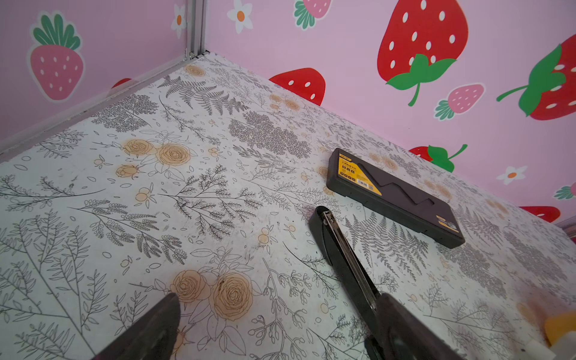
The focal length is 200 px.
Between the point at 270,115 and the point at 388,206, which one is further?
the point at 270,115

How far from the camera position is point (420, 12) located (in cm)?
41.3

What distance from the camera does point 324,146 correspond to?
0.41 meters

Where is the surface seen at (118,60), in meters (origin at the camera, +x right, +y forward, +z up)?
(-0.274, 0.341, 0.203)

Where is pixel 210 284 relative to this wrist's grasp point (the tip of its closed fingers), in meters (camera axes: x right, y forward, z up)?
(-0.064, 0.095, -0.033)

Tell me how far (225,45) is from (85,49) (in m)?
0.31

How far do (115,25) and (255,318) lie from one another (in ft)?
1.45

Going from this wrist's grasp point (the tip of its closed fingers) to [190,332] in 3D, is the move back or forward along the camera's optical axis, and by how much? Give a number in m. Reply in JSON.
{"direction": "forward", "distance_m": 0.069}

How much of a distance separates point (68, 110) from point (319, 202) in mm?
392

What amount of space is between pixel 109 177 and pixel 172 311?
0.20m

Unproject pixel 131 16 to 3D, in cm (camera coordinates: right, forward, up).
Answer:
(-24.6, 33.4, 26.7)

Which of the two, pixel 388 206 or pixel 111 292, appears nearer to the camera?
pixel 111 292

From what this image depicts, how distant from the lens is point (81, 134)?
238mm

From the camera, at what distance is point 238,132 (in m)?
0.34

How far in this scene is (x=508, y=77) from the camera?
17.60 inches

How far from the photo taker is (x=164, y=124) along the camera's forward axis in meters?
0.29

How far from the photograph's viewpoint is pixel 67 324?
0.466 feet

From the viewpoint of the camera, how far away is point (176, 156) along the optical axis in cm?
26.7

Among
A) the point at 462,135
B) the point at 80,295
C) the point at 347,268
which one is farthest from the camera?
the point at 462,135

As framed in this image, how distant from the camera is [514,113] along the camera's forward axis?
0.48m

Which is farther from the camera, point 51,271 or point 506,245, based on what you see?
point 506,245

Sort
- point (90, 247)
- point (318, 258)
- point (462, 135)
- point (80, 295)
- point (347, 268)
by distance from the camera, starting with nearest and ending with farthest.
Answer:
1. point (80, 295)
2. point (90, 247)
3. point (347, 268)
4. point (318, 258)
5. point (462, 135)

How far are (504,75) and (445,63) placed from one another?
127 mm

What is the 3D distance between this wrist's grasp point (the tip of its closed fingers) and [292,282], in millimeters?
132

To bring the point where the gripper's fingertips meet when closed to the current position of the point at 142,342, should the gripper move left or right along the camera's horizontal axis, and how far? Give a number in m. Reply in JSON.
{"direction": "left", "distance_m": 0.046}

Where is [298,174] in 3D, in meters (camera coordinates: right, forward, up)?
(0.031, 0.331, 0.022)

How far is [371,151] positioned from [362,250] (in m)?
0.27
